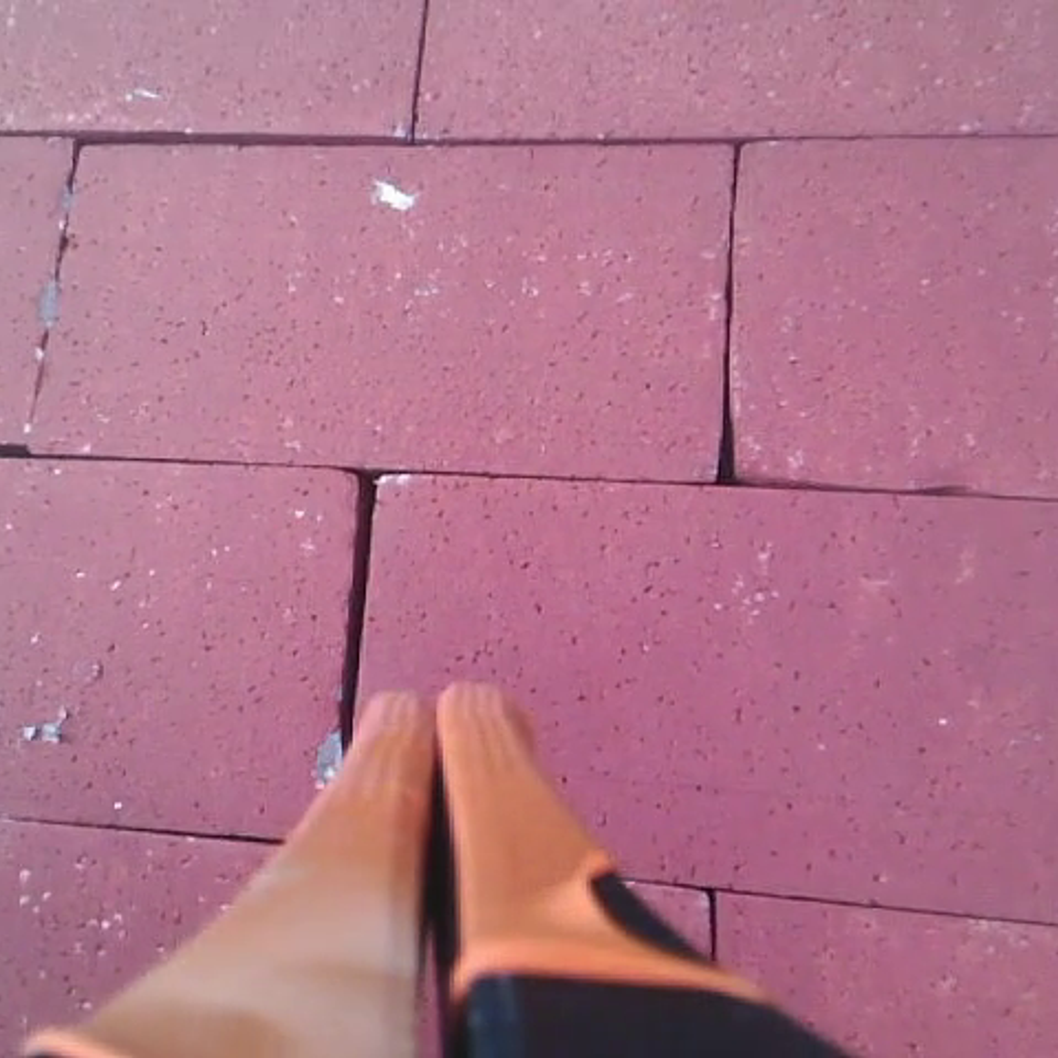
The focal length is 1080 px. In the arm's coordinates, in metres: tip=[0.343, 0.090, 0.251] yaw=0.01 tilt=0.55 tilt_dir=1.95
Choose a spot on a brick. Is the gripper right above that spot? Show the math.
Brick: pixel (946, 309)
Where the gripper would land: (582, 693)
Error right in the picture ≈ 0.113 m
Error up in the picture ≈ 0.122 m
Picture right, in the arm's axes = (cos(yaw), sin(yaw)) = (cos(0.01), sin(0.01)) = (1.000, 0.010)
Picture up, in the arm's axes = (-sin(yaw), cos(yaw)) = (-0.010, 1.000)
Move = error right * picture right + error up * picture up = 0.113 * (1.000, 0.010) + 0.122 * (-0.010, 1.000) = (0.112, 0.123) m
Goal = tip + move = (0.343, 0.090) + (0.112, 0.123) = (0.455, 0.213) m
Distance to move = sqrt(0.112^2 + 0.123^2) = 0.166 m
Lined up (within 0.02 m)? 0.166 >= 0.02, so no
